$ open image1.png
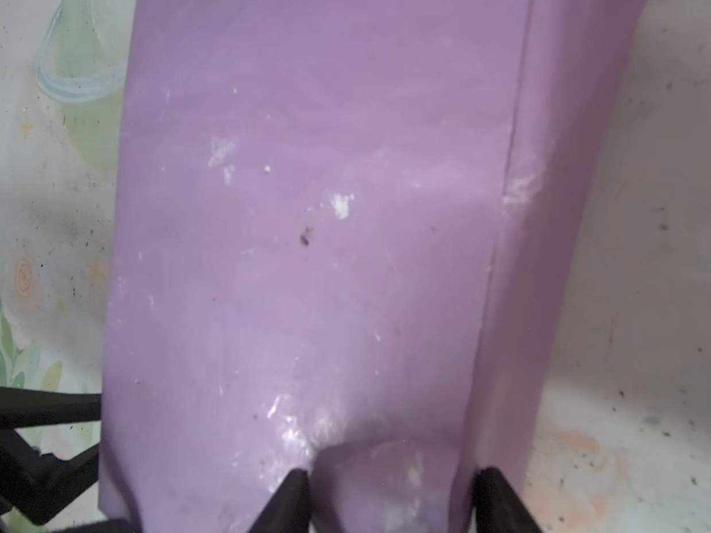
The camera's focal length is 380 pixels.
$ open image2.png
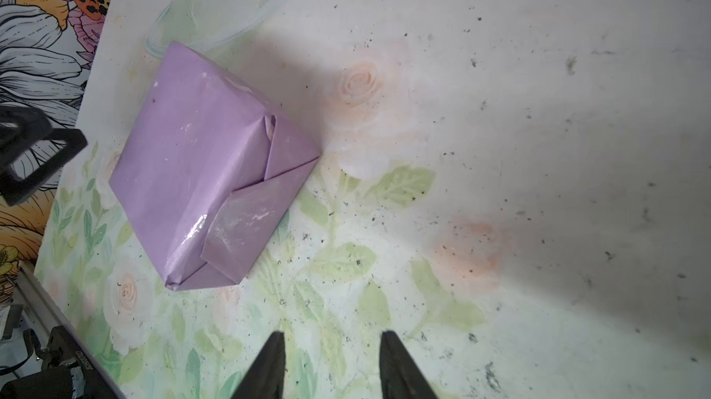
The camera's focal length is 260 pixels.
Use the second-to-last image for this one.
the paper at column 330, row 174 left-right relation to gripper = left
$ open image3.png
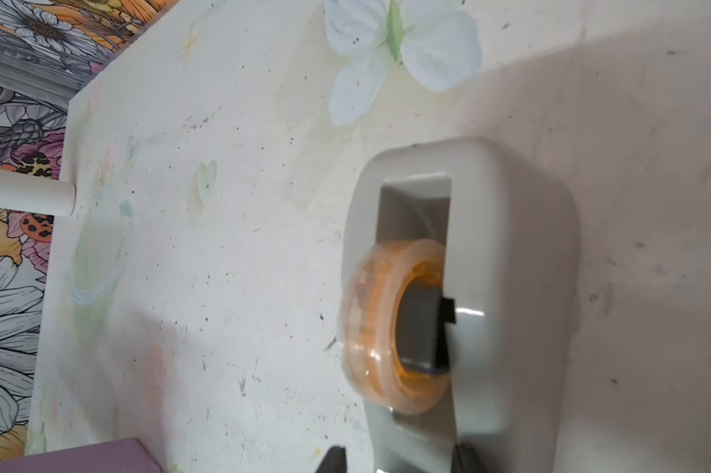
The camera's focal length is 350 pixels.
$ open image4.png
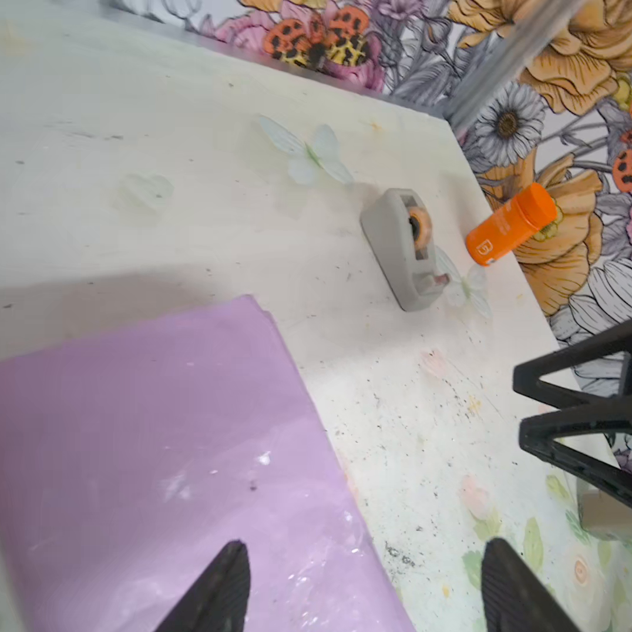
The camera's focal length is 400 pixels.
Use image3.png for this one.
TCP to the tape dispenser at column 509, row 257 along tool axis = 8 mm
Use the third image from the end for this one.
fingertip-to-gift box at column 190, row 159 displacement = 102 mm left; 23 mm up; 124 mm forward
